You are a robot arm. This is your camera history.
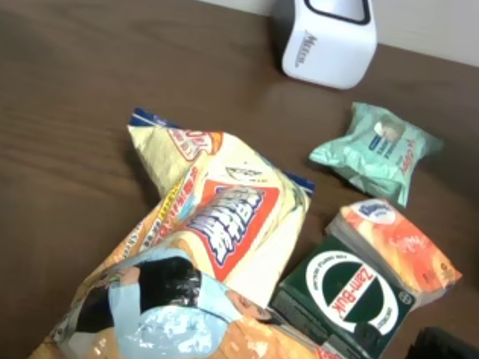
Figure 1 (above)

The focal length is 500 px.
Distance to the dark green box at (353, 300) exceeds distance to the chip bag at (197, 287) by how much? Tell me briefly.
Roughly 10.1 cm.
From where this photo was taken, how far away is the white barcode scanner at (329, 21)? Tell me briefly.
Close to 47.8 cm.
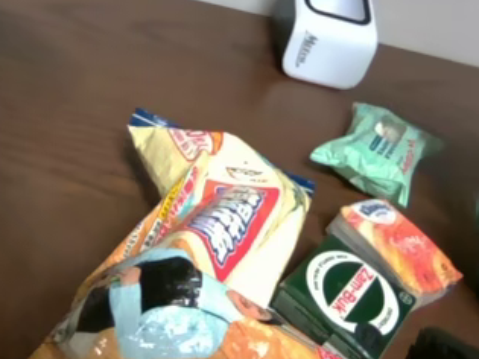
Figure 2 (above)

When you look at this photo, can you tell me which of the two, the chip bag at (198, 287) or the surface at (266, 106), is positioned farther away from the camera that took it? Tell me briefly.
Farther: the surface at (266, 106)
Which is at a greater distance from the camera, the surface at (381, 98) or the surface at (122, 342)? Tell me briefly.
the surface at (381, 98)
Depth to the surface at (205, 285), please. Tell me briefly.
Its depth is about 19.2 cm.
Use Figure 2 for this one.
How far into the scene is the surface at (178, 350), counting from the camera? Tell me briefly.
It's 18.4 cm away.
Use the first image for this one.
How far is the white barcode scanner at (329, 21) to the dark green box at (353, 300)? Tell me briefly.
It comes to 28.5 cm.
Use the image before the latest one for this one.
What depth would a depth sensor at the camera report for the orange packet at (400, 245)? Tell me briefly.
I'd say 33.4 cm.
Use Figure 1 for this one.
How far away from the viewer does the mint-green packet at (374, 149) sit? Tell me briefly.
Close to 40.1 cm.
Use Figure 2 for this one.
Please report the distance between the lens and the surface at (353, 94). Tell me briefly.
Estimated at 52.8 cm.
